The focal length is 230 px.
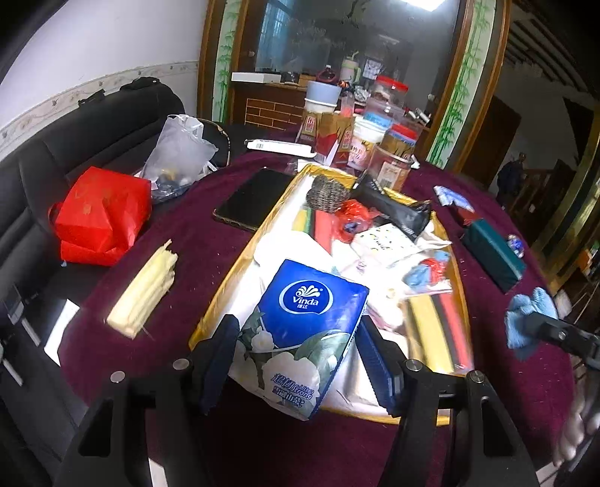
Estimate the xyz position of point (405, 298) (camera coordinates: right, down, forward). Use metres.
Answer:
(0.105, 0.039, 0.202)

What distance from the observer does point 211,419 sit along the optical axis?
0.129 meters

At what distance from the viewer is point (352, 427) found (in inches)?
5.52

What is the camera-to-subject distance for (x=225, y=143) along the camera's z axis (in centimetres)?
102.6

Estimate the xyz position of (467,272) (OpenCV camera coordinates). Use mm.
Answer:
(287, 24, 307)

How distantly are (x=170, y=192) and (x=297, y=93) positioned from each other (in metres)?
0.881

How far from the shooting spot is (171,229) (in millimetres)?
250

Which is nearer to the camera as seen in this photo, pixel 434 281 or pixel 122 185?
pixel 434 281

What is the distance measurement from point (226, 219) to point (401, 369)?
0.253m

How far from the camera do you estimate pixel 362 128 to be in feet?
1.361

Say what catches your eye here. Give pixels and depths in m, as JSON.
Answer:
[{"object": "blue tissue pack", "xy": [300, 333], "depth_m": 0.104}]

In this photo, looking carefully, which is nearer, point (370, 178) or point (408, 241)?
point (408, 241)

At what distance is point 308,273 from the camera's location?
12.3cm

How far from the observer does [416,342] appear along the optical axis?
0.172 m

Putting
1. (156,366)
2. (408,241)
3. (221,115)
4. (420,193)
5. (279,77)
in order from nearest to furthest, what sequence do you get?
(156,366) < (408,241) < (420,193) < (279,77) < (221,115)

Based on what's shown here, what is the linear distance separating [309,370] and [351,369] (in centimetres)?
9.5

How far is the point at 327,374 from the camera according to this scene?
0.310 feet

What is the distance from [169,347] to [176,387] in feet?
0.403
